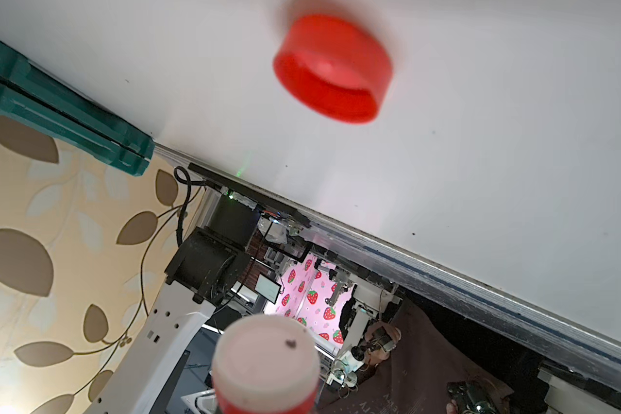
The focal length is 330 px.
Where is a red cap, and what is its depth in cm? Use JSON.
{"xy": [333, 68], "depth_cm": 6.4}
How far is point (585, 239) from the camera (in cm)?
9.4
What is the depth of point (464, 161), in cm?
8.3
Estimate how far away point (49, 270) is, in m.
0.59
